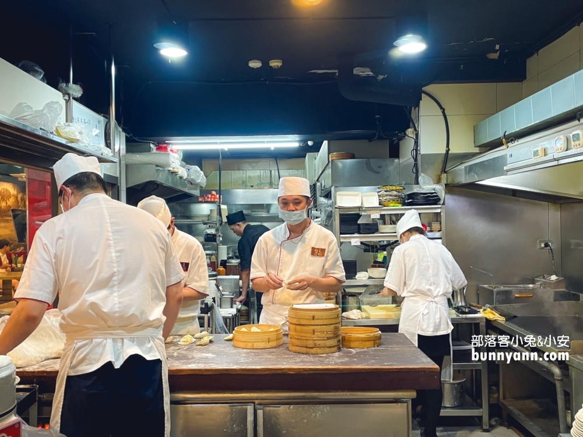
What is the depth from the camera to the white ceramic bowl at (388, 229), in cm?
433.6
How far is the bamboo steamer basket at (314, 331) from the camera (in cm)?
207.6
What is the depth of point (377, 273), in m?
4.340
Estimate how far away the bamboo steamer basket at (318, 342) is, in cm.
208.6
